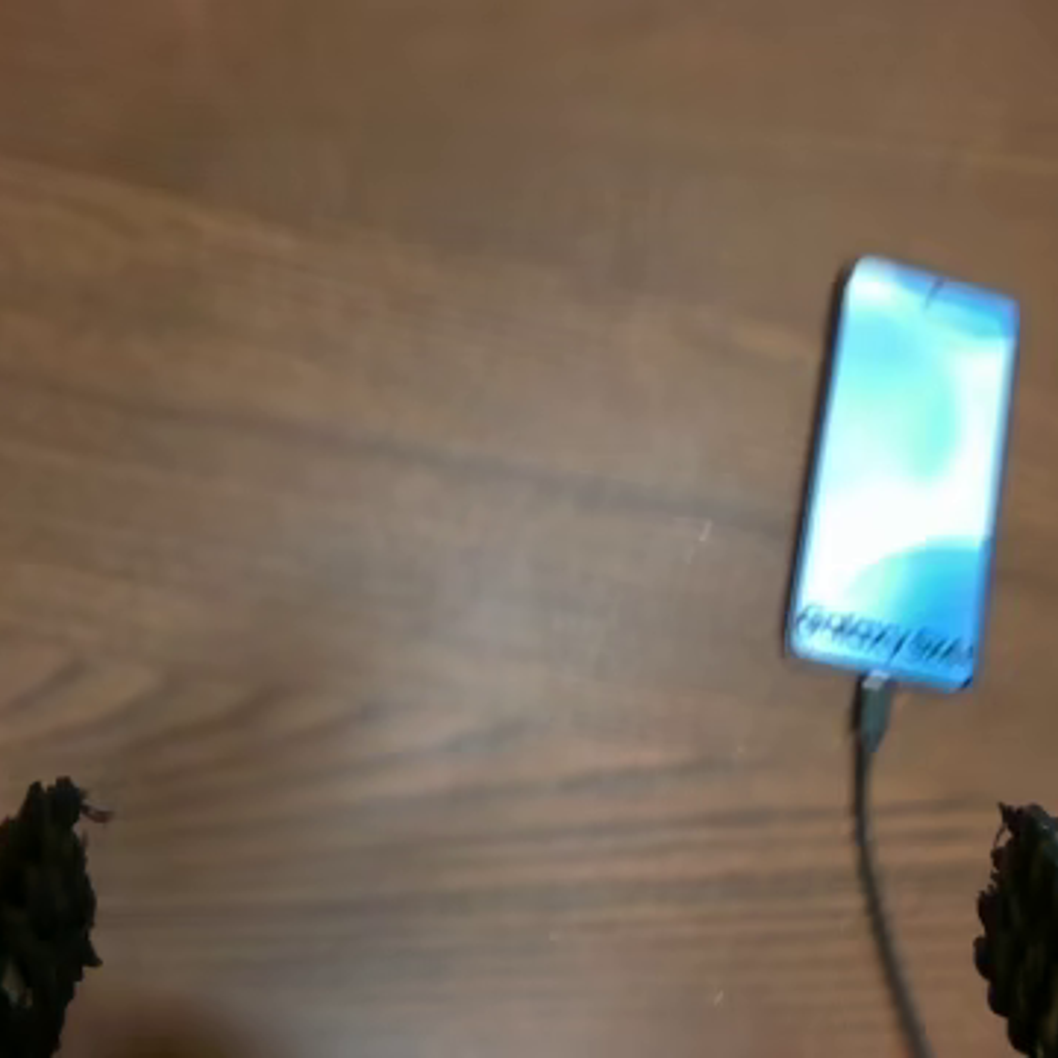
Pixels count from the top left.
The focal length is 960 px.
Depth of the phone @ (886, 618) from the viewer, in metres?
0.350m
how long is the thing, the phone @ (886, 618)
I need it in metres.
0.157m
